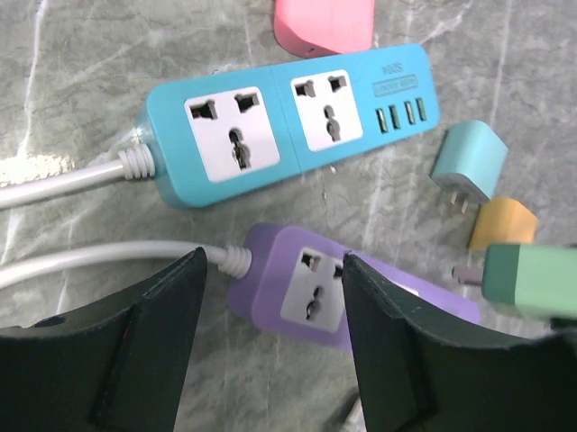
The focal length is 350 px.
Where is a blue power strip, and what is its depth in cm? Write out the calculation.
Position in the image: (225, 135)
Edges: (272, 65), (307, 170)
Span in the image = √((307 − 272)² + (170 − 65)²) = 111 px
True span ≈ 4.8 cm
Distance from the camera = focal length × true span / span in the image = 350 × 4.8 / 111 = 15.1 cm
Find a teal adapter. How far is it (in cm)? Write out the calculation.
Position in the image: (471, 157)
Edges: (453, 203), (486, 124)
Span in the image = √((486 − 453)² + (203 − 124)²) = 86 px
True span ≈ 5.8 cm
Distance from the camera = focal length × true span / span in the image = 350 × 5.8 / 86 = 23.6 cm
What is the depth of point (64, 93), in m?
0.14
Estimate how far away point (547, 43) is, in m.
0.32
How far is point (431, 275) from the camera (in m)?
0.25
